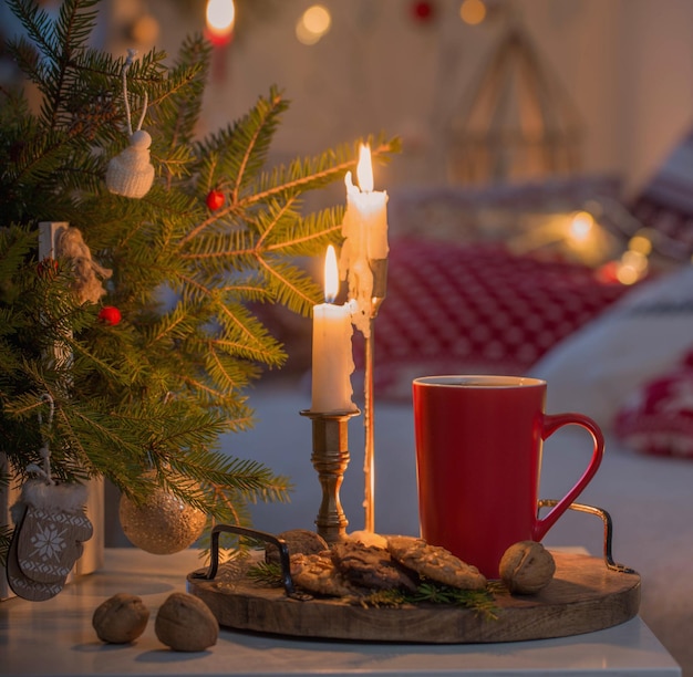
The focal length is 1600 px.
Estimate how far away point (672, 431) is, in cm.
155.2
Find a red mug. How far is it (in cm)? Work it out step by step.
Position in the image: (486, 462)
Edges: (484, 573), (490, 376)
Apparent size = sqrt((490 - 484)**2 + (573 - 376)**2) = 197 px
True size ~ 12.3 cm
Distance from the camera = focal length * true size / apparent size = 1600 * 12.3 / 197 = 99.9 cm
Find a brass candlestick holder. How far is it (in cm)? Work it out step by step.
Position in the image: (330, 468)
Edges: (330, 412), (331, 543)
Apparent size = sqrt((331 - 330)**2 + (543 - 412)**2) = 131 px
True size ~ 8.5 cm
Distance from the camera = focal length * true size / apparent size = 1600 * 8.5 / 131 = 103.8 cm
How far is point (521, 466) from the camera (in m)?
1.002
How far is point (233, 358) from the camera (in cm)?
113.3
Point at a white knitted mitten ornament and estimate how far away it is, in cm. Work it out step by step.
Position in the image: (47, 532)
Edges: (35, 601), (51, 399)
Apparent size = sqrt((51 - 35)**2 + (601 - 399)**2) = 203 px
True size ~ 12.2 cm
Distance from the camera = focal length * true size / apparent size = 1600 * 12.2 / 203 = 96.2 cm
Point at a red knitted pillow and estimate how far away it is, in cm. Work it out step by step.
Position in the image: (476, 311)
Edges: (357, 346), (624, 287)
Apparent size = sqrt((624 - 357)**2 + (346 - 287)**2) = 273 px
True size ~ 35.5 cm
Distance from the camera = focal length * true size / apparent size = 1600 * 35.5 / 273 = 208.1 cm
